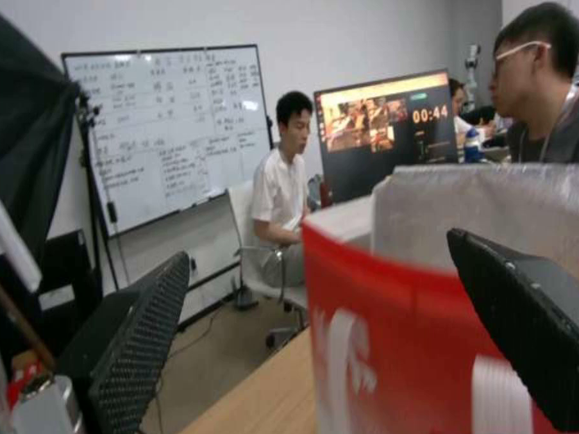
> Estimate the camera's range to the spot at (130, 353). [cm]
Maybe 8.1 cm.
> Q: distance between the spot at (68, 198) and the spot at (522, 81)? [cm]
That's roughly 242.6 cm.
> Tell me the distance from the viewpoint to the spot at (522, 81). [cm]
Approximately 89.2 cm.
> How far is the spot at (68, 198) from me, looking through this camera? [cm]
Maybe 204.3 cm.
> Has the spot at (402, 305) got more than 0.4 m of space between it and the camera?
No
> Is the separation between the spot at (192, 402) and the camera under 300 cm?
Yes
